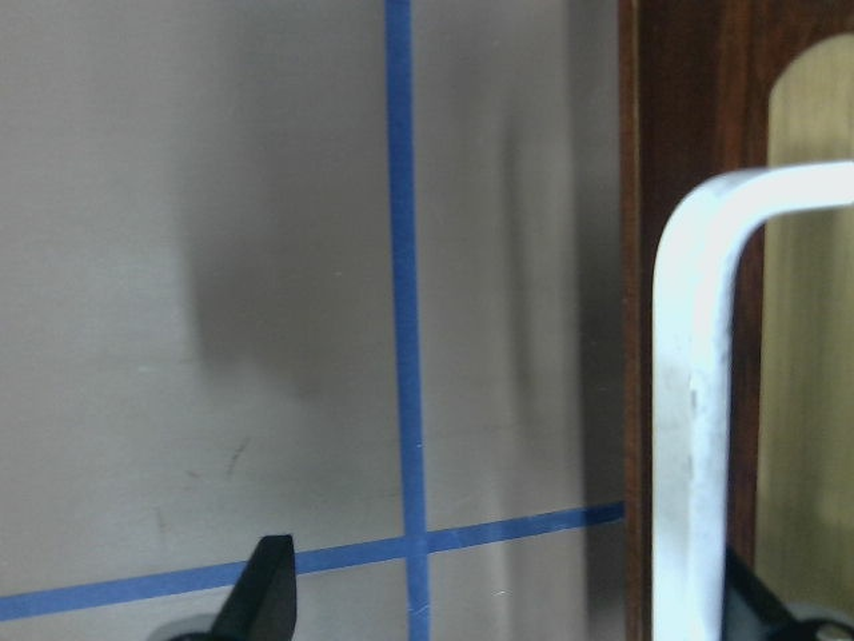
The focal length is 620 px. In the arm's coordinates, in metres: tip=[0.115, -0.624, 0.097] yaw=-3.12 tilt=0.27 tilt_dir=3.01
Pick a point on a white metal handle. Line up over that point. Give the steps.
White metal handle: pixel (710, 227)
Spot straight below the gripper: (395, 423)
Error right in the image: about 0.048 m
Error up in the image: about 0.080 m
Image right, in the arm's axes = (cos(yaw), sin(yaw)) = (cos(-3.12), sin(-3.12)) = (-1.000, -0.022)
Image up, in the arm's axes = (-sin(yaw), cos(yaw)) = (0.022, -1.000)
Move = error right * image right + error up * image up = 0.048 * (-1.000, -0.022) + 0.080 * (0.022, -1.000) = (-0.046, -0.081) m
Goal = tip + move = (0.115, -0.624) + (-0.046, -0.081) = (0.069, -0.705) m
Distance to move = sqrt((-0.046)^2 + (-0.081)^2) = 0.093 m
Lined up before the move (within 0.02 m)? 0.093 >= 0.02, so no
